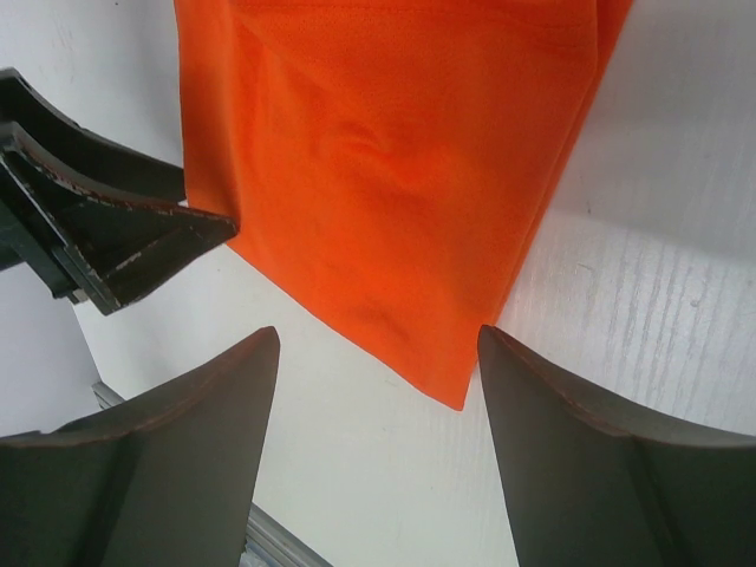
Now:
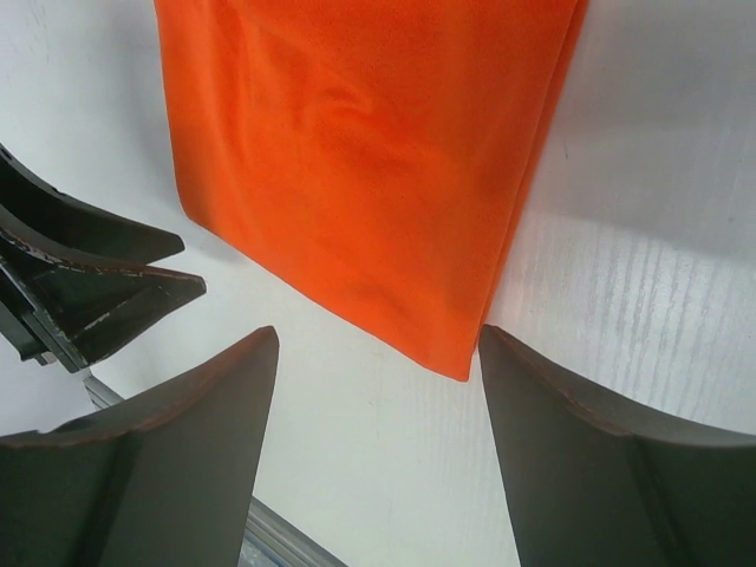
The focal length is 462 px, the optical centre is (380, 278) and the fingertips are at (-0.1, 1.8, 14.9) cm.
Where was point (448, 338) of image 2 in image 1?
[447, 363]
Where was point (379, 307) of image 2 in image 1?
[382, 331]
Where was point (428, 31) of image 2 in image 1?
[448, 81]
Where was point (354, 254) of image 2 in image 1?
[362, 280]
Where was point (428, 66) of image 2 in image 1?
[446, 113]
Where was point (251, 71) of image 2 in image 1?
[270, 97]
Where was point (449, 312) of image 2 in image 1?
[450, 337]
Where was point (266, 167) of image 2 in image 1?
[279, 187]
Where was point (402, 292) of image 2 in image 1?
[405, 318]
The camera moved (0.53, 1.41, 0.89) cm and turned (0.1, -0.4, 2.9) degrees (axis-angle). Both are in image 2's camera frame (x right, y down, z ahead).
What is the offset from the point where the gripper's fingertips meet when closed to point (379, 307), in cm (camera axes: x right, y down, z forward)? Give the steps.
In image 1: (382, 331)
Lens distortion: small
With the camera's turn undone = (382, 331) rotated by (-0.1, 0.4, -2.9) degrees = (388, 332)
Parallax in y = 332 - 307 = 25 px
Pixels from centre = 332 - 278 = 54 px
Depth = (focal length × move down - pixels from centre × move ahead) / parallax = (462 × 1.41 - 54 × 0.89) / 25 = (651.42 - 48.06) / 25 = 603.36 / 25 = 24.1 cm
Right of the camera = (x - centre x) × depth / focal length = (379 - 380) × 24.1 / 462 = -0.1 cm
Down from the camera = (y - centre y) × depth / focal length = (307 - 278) × 24.1 / 462 = 1.5 cm
Offset = (right, down, depth) - fingertips = (-0.1, 1.5, 24.1) - (-0.1, 1.8, 14.9) = (0.0, -0.3, 9.2) cm
Between the fingers? no
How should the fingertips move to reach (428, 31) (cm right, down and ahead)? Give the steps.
In image 1: (448, 81)
Lens distortion: small
With the camera's turn undone = (448, 81) rotated by (-0.1, 0.4, -2.9) degrees = (441, 78)
Parallax in y = 78 - 31 = 47 px
Pixels from centre = 78 - 278 = -200 px
Depth = (focal length × move down - pixels from centre × move ahead) / parallax = (462 × 1.41 - (-200) × 0.89) / 47 = (651.42 - (-178)) / 47 = 829.42 / 47 = 17.6 cm
Right of the camera = (x - centre x) × depth / focal length = (428 - 380) × 17.6 / 462 = 1.8 cm
Down from the camera = (y - centre y) × depth / focal length = (31 - 278) × 17.6 / 462 = -9.4 cm
Offset = (right, down, depth) - fingertips = (1.8, -9.4, 17.6) - (-0.1, 1.8, 14.9) = (1.9, -11.2, 2.7) cm
Between the fingers? no
